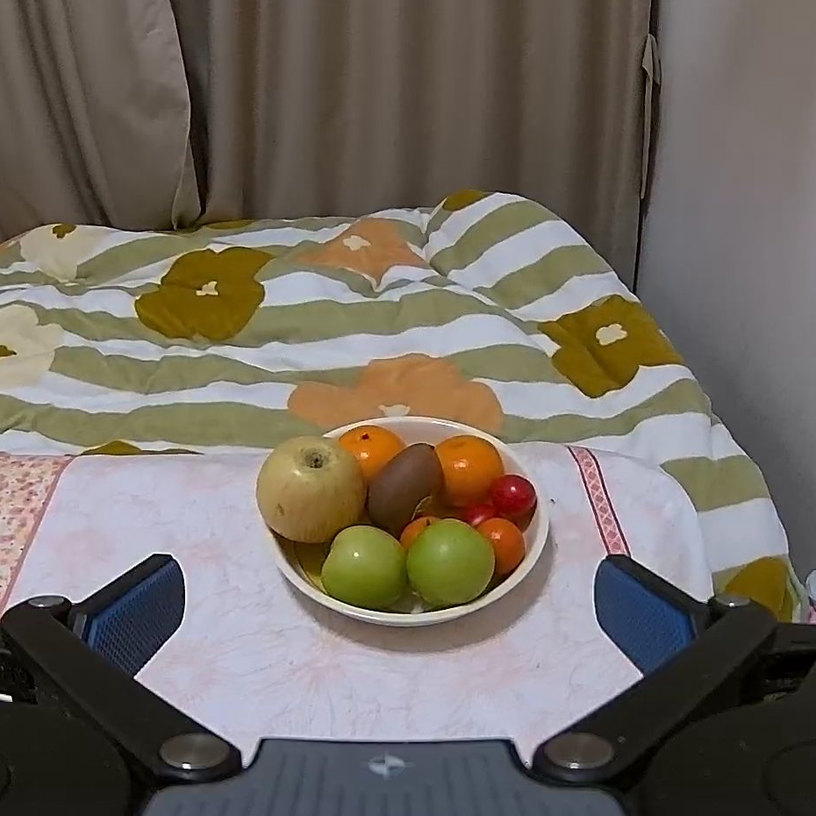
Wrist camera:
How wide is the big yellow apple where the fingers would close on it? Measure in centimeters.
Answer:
Width-wise, the big yellow apple comes in at 7.1cm.
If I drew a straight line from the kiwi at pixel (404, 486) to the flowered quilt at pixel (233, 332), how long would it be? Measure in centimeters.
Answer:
The kiwi and the flowered quilt are 68.4cm apart.
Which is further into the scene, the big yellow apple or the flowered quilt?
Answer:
Out of the big yellow apple and the flowered quilt, the one further from the camera is the flowered quilt.
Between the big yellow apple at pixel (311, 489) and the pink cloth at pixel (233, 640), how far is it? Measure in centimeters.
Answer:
The distance separating the pink cloth and the big yellow apple is roughly 11.4cm.
